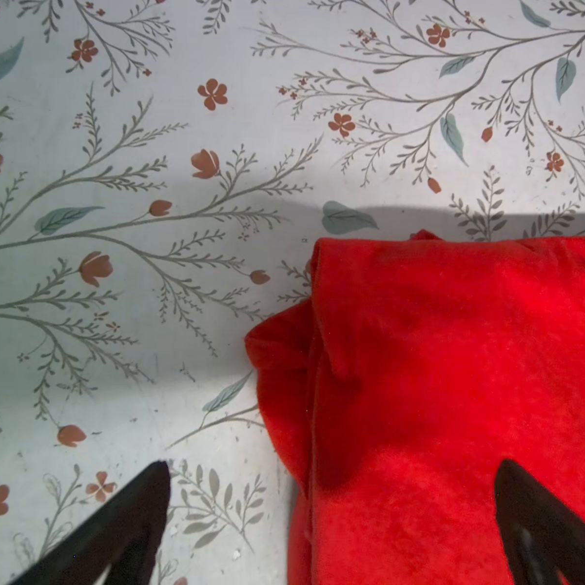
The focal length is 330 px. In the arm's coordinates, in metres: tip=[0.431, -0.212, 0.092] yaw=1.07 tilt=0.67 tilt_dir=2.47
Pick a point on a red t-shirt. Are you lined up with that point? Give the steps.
Red t-shirt: at (546, 355)
Spot straight below the gripper: (313, 443)
Gap right in the image ≈ 0.107 m
Gap up in the image ≈ 0.034 m
Image right, in the arm's axes = (cos(yaw), sin(yaw)) = (cos(1.07), sin(1.07)) = (0.480, 0.877)
Image up, in the arm's axes = (-sin(yaw), cos(yaw)) = (-0.877, 0.480)
Move = gap right · image right + gap up · image up = 0.107 · (0.480, 0.877) + 0.034 · (-0.877, 0.480) = (0.022, 0.110) m
New position = tip + move = (0.431, -0.212) + (0.022, 0.110) = (0.453, -0.102) m
Distance to move = √(0.022² + 0.110²) = 0.112 m
Lined up (within 0.02 m)? 0.112 ≥ 0.02, so no
